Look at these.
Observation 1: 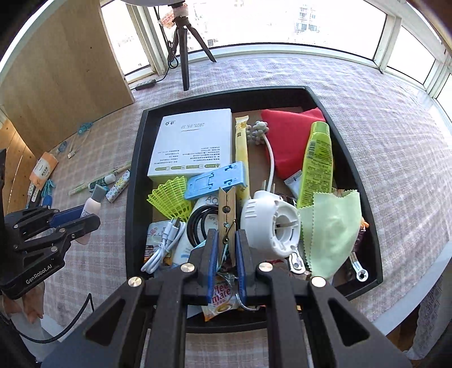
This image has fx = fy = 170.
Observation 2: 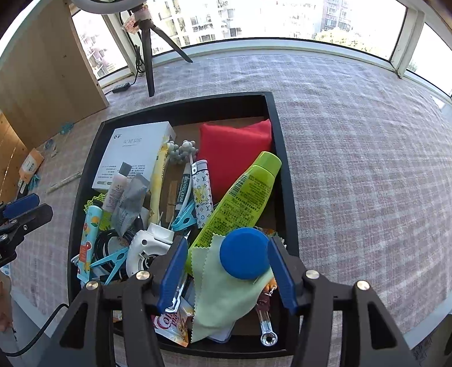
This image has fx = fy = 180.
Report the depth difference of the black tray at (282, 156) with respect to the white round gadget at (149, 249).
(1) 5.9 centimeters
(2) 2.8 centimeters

(1)

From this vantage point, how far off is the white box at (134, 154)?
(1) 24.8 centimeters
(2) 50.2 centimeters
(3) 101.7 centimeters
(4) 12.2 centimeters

(1)

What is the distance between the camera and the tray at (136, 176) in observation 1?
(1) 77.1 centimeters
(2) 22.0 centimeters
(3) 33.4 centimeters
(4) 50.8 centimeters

(2)

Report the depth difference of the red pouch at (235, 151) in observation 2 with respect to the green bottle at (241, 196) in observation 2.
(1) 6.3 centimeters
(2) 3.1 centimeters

(2)

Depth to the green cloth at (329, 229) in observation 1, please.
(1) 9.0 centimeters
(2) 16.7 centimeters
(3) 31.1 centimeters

(2)

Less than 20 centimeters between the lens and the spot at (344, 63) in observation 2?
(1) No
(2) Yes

(1)

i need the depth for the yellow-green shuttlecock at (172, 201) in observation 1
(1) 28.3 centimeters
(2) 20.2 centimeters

(2)

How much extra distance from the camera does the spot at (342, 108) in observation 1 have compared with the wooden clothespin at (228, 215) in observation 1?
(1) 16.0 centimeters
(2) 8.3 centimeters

(1)

